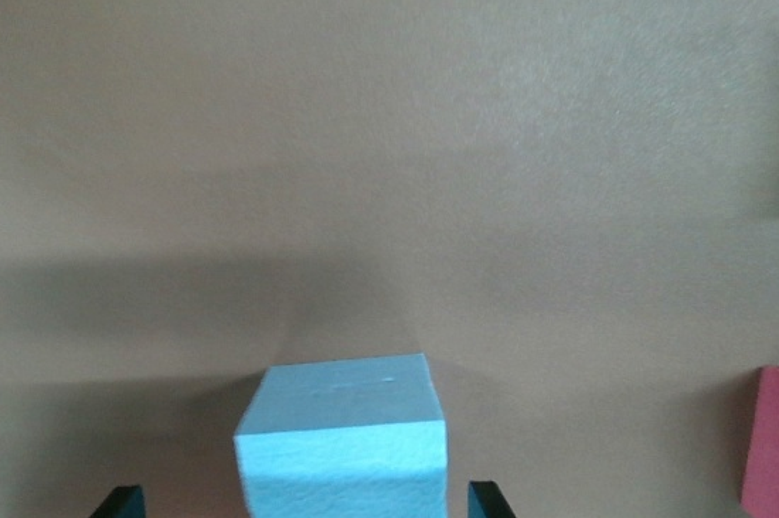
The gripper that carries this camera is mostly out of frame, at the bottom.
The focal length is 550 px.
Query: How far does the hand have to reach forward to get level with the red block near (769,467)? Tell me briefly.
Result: Around 3.3 cm forward.
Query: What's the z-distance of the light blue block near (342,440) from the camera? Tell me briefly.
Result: 14.4 cm.
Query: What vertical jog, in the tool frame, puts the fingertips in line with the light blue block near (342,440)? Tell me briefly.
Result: Should be 2.3 cm up.
